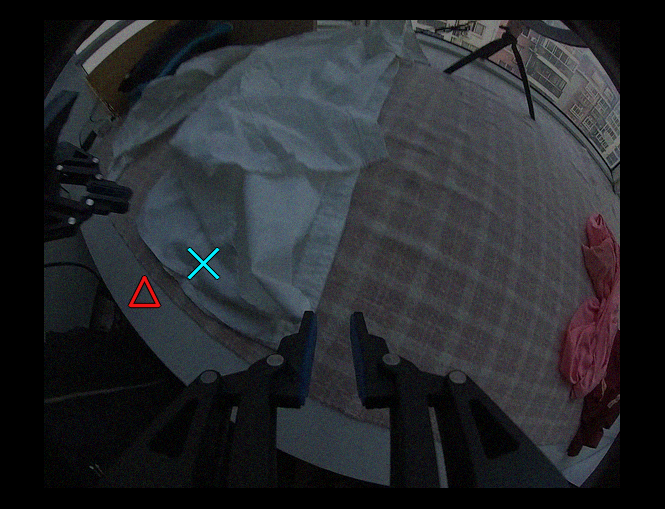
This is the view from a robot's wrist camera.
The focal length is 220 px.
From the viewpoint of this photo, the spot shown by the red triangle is 189 millimeters away.
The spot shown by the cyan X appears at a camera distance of 177 millimeters.
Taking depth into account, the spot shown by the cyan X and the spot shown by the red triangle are 110 millimeters apart.
